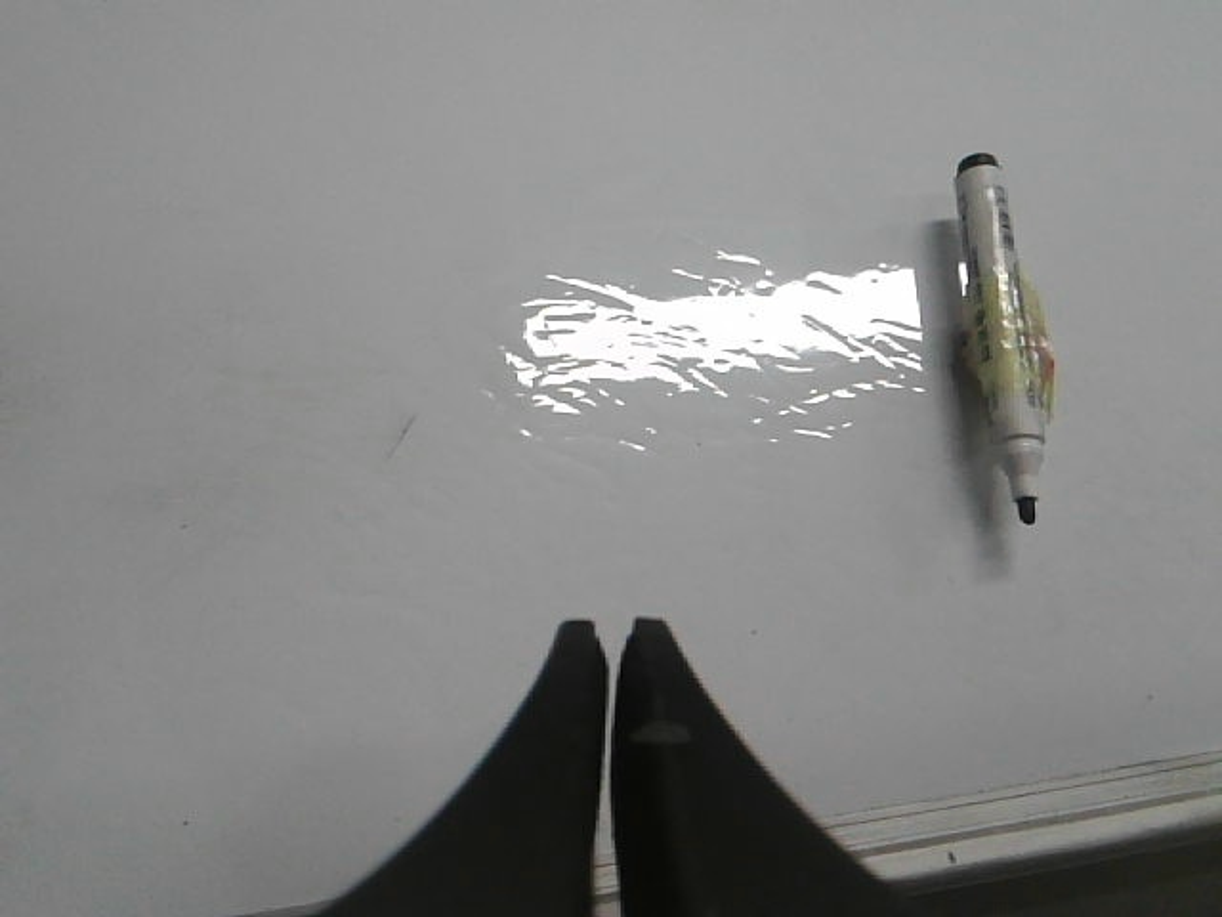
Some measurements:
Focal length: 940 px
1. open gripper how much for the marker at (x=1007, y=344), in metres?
0.025 m
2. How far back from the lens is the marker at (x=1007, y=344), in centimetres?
29.1 cm
